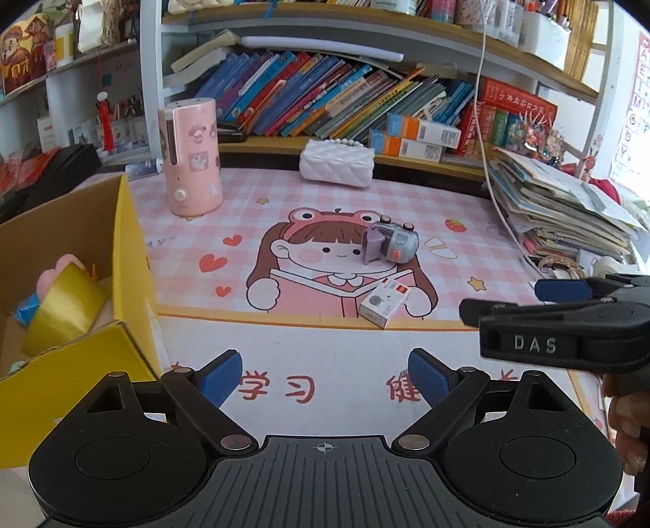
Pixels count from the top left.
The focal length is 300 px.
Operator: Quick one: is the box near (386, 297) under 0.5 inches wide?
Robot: no
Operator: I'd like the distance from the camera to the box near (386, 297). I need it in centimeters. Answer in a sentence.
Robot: The box near (386, 297) is at a depth of 29.5 centimeters.
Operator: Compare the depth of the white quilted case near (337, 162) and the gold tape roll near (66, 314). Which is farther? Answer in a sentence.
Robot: Of the pair the white quilted case near (337, 162) and the gold tape roll near (66, 314), the one farther out is the white quilted case.
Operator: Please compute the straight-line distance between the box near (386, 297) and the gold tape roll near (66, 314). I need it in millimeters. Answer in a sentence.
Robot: The real-world distance between the box near (386, 297) and the gold tape roll near (66, 314) is approximately 279 millimeters.
